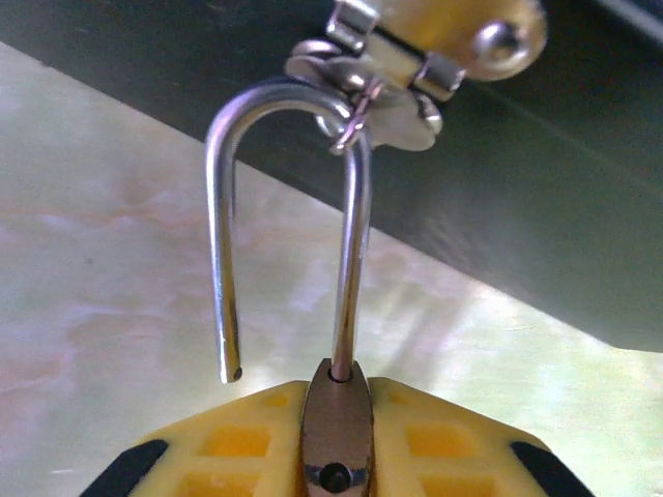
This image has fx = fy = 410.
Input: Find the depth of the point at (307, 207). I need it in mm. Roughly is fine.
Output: Approximately 112 millimetres.
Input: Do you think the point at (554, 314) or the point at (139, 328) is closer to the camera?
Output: The point at (139, 328), I think.
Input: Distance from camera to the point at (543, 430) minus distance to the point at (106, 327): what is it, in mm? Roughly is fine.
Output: Something like 23 millimetres.
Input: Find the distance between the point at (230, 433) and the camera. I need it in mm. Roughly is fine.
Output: Roughly 70 millimetres from the viewpoint.
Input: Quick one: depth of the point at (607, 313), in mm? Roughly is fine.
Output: Maybe 108 millimetres.
